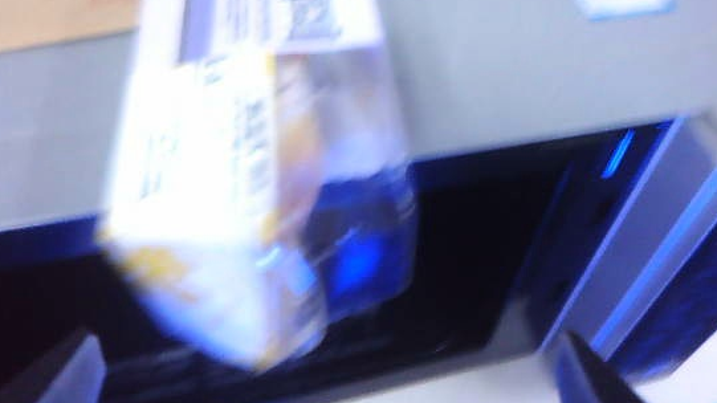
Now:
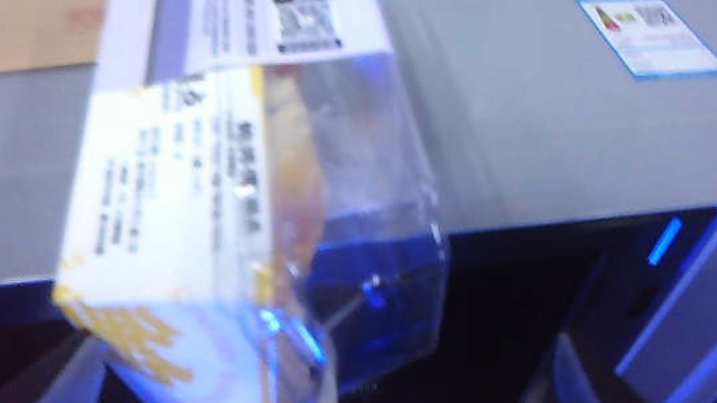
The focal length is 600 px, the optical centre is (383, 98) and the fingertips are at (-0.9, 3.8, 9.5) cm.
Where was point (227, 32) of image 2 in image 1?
[246, 20]
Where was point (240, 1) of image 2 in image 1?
out of view
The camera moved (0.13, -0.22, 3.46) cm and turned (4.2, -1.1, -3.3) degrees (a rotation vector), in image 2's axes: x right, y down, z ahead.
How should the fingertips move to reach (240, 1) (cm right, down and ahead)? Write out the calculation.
Match in image 1: out of view, so can't triangulate
Estimated depth ~ 13.7 cm
Right of the camera = (x - centre x) * depth / focal length = (240 - 383) * 13.7 / 600 = -3.3 cm
Down from the camera = (y - centre y) * depth / focal length = (1 - 98) * 13.7 / 600 = -2.2 cm
From the fingertips = (right, down, depth) - fingertips = (-3.3, -2.2, 13.7) - (-0.9, 3.8, 9.5) = (-2.4, -6.0, 4.2) cm
If I closed now, would that point be between the fingertips? no
